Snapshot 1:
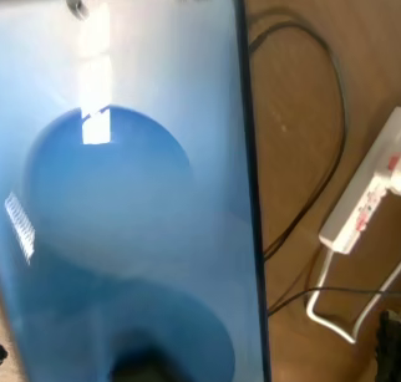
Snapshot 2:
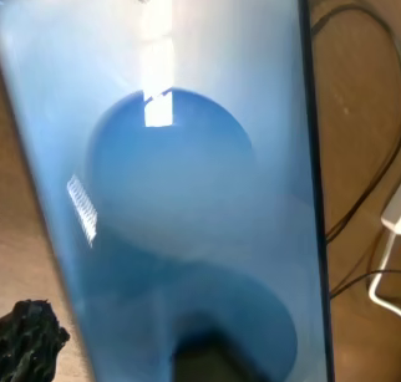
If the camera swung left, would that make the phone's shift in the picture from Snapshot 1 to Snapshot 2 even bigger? Yes
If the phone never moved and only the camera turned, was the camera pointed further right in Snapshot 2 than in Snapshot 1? No
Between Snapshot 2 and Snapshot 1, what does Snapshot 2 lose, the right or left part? Right
